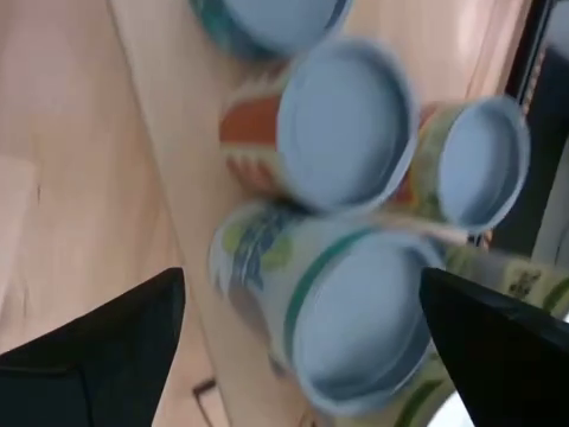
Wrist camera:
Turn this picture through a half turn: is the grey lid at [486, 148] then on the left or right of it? left
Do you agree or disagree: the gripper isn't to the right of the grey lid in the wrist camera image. agree
